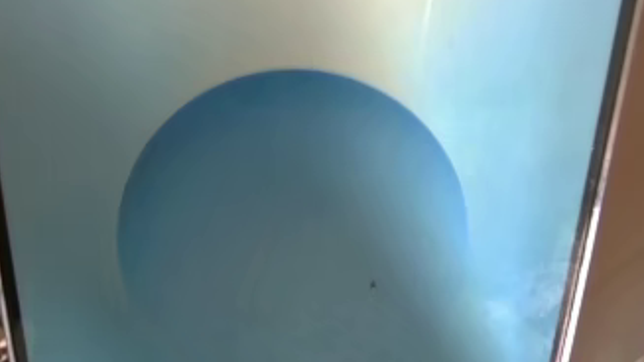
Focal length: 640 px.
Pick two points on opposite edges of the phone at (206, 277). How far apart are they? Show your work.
Actual span ≈ 7.0 cm
Endpoints: (0, 277), (581, 277)
Span in the image = 581 - 0 = 581 px
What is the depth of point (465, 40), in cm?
6.8
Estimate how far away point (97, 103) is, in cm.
6.9
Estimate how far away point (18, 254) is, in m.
0.075
